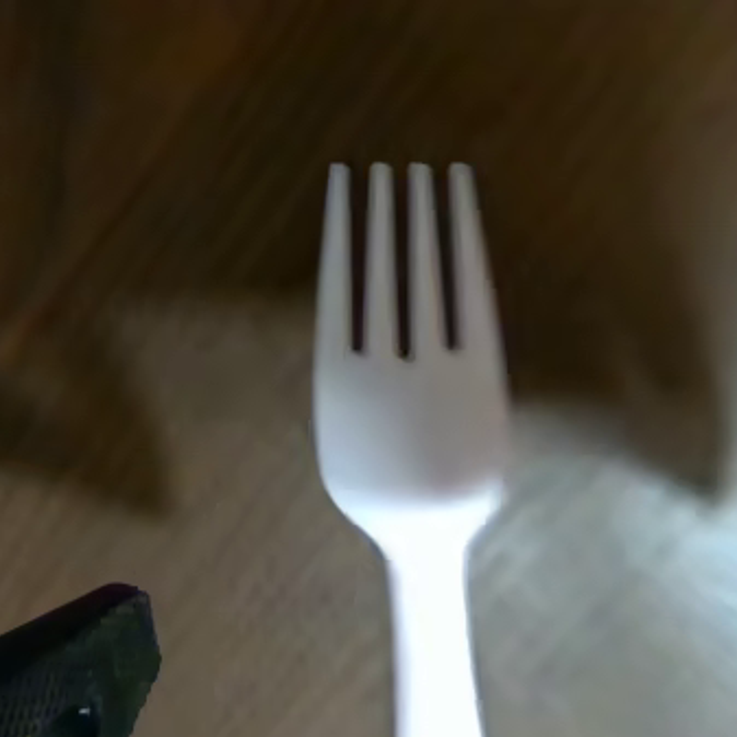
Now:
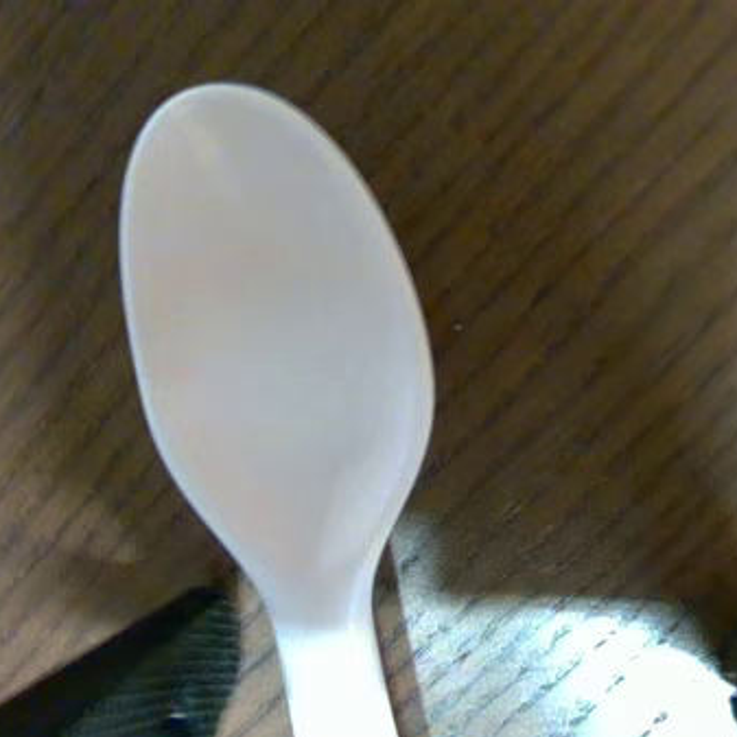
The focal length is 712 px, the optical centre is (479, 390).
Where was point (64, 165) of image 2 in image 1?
out of view
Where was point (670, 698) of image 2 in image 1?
out of view
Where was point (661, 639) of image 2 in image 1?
out of view
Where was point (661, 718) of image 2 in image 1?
out of view
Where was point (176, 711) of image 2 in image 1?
on the gripper
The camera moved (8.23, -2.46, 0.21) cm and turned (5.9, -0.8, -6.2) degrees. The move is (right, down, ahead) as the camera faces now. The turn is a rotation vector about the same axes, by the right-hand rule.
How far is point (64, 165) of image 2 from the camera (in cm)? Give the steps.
Same point in image 1: out of view, so can't triangulate
Depth ≈ 8.2 cm
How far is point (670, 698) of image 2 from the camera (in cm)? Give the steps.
Same point in image 1: out of view, so can't triangulate
Depth ≈ 10.0 cm
